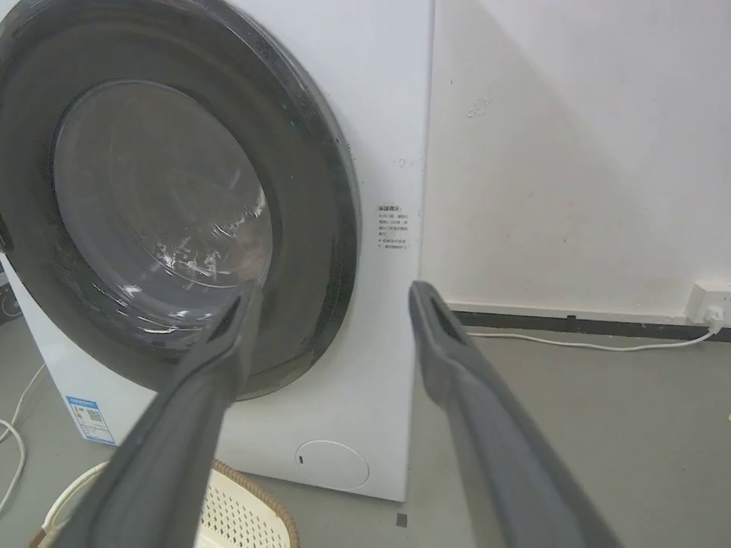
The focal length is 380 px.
> Say the depth of the spot at pixel (23, 476).
approximately 61.6 centimetres
> Camera-wise, the white washing machine at pixel (388, 136) or the spot at pixel (45, 153), which is closer?
the white washing machine at pixel (388, 136)
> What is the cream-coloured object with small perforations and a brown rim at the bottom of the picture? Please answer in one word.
Basket
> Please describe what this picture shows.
Two grey gripper fingers extend in front of a white front-loading washing machine with a dark round door, with a pale basket on the grey floor below and a white wall to the right.
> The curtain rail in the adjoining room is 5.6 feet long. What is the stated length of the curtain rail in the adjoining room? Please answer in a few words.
5.6 feet
> depth of the spot at pixel (617, 431)
approximately 74.2 centimetres
